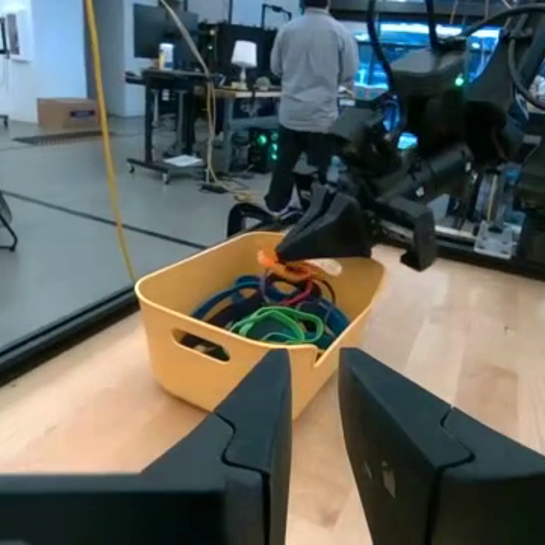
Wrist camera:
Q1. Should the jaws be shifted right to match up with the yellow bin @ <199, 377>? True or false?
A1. False.

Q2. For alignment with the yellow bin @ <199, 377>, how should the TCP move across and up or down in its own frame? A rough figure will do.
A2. You'd move 6 centimetres left and 12 centimetres down.

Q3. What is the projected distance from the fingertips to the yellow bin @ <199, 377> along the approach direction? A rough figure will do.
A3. Around 19 centimetres forward.

